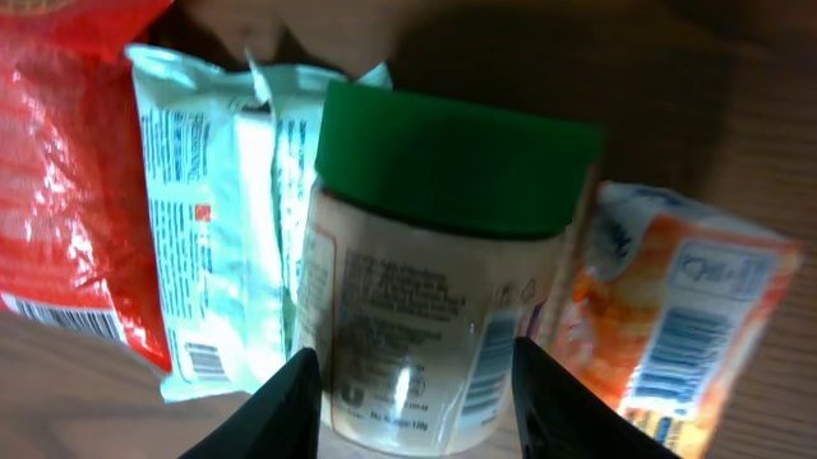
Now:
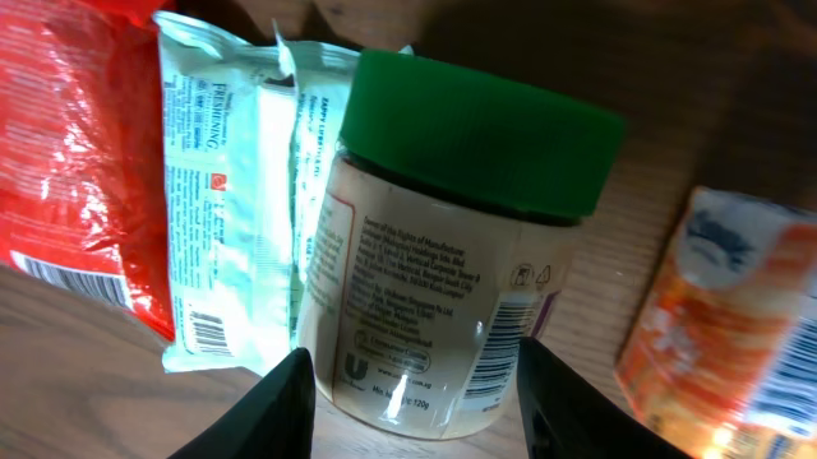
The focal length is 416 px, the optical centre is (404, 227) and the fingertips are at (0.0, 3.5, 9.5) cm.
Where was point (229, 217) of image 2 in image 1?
[216, 247]
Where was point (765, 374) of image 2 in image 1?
[641, 360]
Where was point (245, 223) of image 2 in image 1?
[233, 251]
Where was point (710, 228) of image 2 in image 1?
[606, 222]
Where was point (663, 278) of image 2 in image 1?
[576, 272]
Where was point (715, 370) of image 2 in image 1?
[605, 358]
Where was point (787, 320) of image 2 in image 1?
[655, 309]
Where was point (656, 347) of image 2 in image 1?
[568, 340]
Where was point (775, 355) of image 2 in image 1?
[648, 341]
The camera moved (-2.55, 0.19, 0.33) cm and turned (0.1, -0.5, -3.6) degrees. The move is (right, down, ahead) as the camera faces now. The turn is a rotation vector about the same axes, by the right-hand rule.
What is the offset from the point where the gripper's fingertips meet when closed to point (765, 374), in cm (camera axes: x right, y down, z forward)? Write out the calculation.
In image 1: (641, 360)
Lens distortion: small
With the camera's turn undone = (641, 360) rotated by (-0.1, 0.5, 3.6) degrees = (637, 376)
Parallax in x = 637 − 765 = -128 px
Pixels from centre = 637 − 404 = 233 px
Depth = (focal length × move right − pixels from centre × move ahead) / parallax = (416 × (-2.55) − 233 × 0.33) / (-128) = (-1060.8 − 76.89) / (-128) = -1137.69 / (-128) = 8.9 cm
Right of the camera = (x − centre x) × depth / focal length = (765 − 404) × 8.9 / 416 = 7.7 cm
Down from the camera = (y − centre y) × depth / focal length = (374 − 227) × 8.9 / 416 = 3.1 cm
From the fingertips = (right, down, depth) − fingertips = (7.7, 3.1, 8.9) − (0.0, 3.5, 9.5) = (7.7, -0.4, -0.6) cm
Between the fingers? no
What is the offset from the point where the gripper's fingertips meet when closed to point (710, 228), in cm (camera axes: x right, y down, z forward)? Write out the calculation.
In image 1: (606, 222)
Lens distortion: small
With the camera's turn undone = (606, 222) rotated by (-0.1, 0.5, 3.6) degrees = (610, 236)
Parallax in x = 610 − 710 = -100 px
Pixels from centre = 610 − 404 = 206 px
Depth = (focal length × move right − pixels from centre × move ahead) / parallax = (416 × (-2.55) − 206 × 0.33) / (-100) = (-1060.8 − 67.98) / (-100) = -1128.78 / (-100) = 11.3 cm
Right of the camera = (x − centre x) × depth / focal length = (710 − 404) × 11.3 / 416 = 8.3 cm
Down from the camera = (y − centre y) × depth / focal length = (228 − 227) × 11.3 / 416 = 0.0 cm
From the fingertips = (right, down, depth) − fingertips = (8.3, 0.0, 11.3) − (0.0, 3.5, 9.5) = (8.3, -3.5, 1.8) cm
Between the fingers? no
